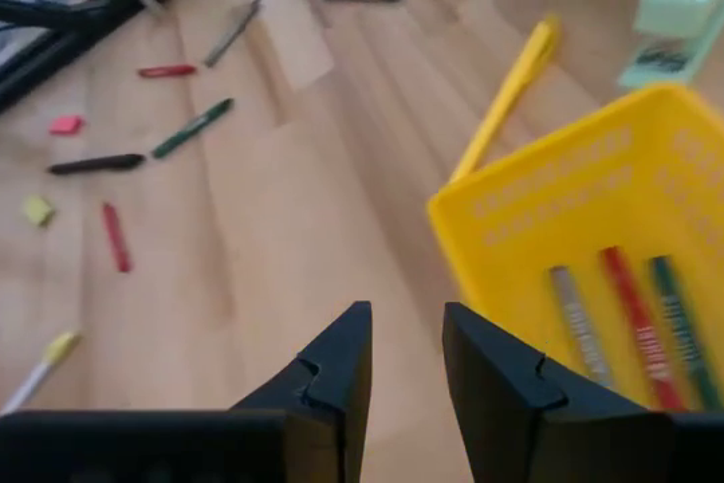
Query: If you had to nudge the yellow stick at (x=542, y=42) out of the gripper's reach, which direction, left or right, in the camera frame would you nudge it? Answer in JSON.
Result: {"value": "right"}
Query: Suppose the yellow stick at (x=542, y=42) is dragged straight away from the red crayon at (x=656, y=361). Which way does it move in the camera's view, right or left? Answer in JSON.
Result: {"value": "left"}
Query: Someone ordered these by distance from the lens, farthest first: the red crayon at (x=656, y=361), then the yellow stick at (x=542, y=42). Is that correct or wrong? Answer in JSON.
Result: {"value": "wrong"}
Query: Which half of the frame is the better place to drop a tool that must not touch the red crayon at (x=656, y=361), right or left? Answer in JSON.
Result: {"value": "left"}
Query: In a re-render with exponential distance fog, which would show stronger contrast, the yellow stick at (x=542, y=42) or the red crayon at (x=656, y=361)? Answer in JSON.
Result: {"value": "the red crayon"}
